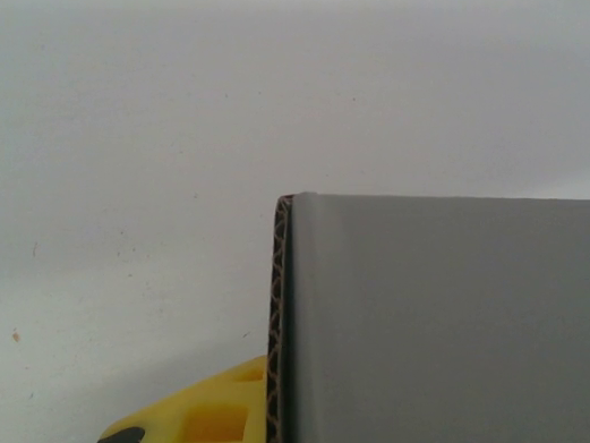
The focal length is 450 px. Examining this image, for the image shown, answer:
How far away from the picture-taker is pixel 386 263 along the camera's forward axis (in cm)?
8.8

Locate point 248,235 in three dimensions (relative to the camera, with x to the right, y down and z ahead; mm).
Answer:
(-24, 7, 225)

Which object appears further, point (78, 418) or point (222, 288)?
point (222, 288)

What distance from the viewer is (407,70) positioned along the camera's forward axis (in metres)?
0.30

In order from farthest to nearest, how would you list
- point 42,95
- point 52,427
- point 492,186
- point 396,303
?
1. point 492,186
2. point 42,95
3. point 52,427
4. point 396,303

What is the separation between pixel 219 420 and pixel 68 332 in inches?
5.46

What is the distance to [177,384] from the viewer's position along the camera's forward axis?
19.4cm

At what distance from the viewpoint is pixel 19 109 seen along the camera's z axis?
0.647ft

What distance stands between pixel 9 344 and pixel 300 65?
0.21 m

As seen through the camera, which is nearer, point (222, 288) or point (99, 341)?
point (99, 341)

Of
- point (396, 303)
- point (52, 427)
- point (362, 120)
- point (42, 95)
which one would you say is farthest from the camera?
point (362, 120)

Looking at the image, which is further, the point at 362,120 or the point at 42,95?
the point at 362,120

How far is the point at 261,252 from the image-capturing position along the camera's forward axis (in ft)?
0.74

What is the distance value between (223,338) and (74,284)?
0.230 ft

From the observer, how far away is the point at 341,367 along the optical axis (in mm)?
71

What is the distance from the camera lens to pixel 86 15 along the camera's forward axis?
0.725 feet

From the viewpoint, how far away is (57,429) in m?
0.17

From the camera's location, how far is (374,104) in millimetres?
279

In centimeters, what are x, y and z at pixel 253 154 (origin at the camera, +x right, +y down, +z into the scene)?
(-2.2, -3.6, 23.7)

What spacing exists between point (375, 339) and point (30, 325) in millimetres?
161

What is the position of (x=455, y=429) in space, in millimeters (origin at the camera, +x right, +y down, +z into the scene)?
(23, 30, 64)

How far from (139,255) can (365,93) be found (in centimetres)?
16.8
